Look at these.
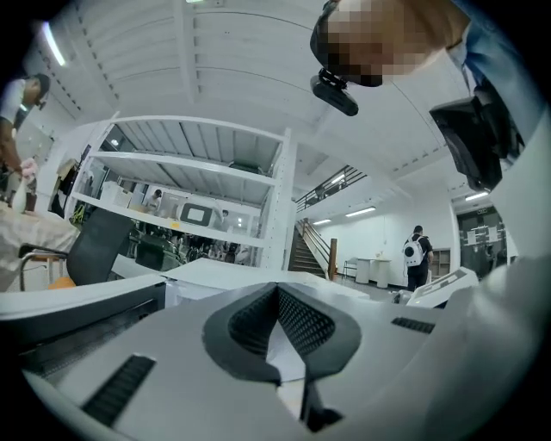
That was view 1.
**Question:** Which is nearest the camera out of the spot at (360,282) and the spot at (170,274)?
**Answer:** spot at (170,274)

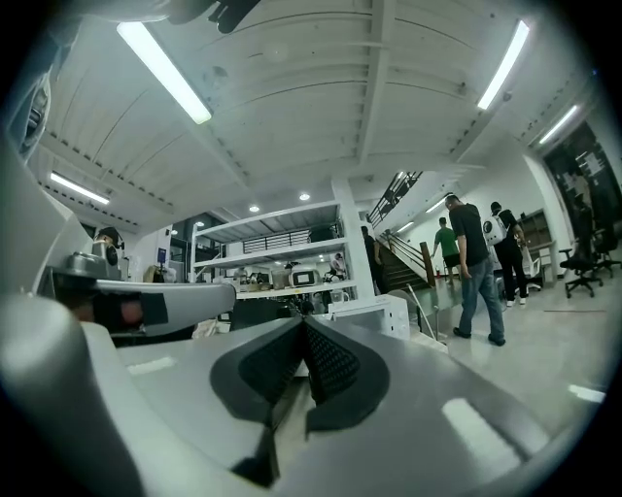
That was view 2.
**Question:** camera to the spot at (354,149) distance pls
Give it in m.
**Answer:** 1.94

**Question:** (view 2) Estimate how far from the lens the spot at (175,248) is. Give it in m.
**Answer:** 4.20

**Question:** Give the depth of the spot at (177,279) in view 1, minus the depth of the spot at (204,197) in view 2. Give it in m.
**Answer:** -2.26

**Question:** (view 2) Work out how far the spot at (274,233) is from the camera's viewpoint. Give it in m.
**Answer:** 2.14

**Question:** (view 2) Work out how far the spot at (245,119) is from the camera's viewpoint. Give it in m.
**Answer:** 1.28

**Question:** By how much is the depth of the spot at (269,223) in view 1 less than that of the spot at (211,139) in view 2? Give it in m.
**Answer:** 0.51

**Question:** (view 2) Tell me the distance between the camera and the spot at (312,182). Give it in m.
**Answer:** 2.27

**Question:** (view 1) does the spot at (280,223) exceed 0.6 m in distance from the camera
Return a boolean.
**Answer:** true

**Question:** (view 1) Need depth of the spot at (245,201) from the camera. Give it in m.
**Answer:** 1.36

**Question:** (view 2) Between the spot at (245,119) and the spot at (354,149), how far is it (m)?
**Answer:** 1.55

